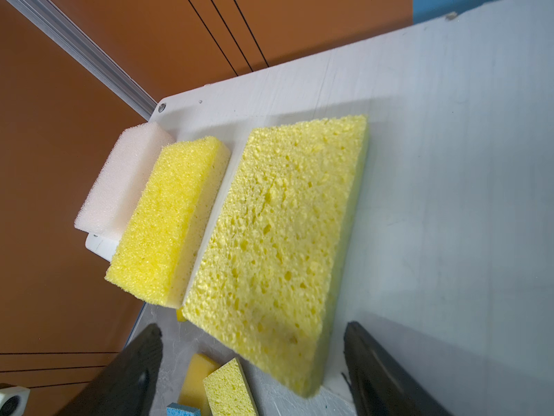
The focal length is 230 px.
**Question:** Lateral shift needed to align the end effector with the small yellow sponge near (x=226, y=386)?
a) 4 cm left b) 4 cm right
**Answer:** a

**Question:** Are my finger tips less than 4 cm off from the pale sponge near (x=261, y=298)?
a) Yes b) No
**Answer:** a

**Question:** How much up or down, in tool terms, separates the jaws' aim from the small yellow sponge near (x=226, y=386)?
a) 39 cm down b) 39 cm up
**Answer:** a

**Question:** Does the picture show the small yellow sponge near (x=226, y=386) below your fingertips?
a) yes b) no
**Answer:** a

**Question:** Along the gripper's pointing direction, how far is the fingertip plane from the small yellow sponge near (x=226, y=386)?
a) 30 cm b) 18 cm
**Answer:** b

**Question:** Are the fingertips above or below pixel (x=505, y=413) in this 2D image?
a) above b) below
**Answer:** a

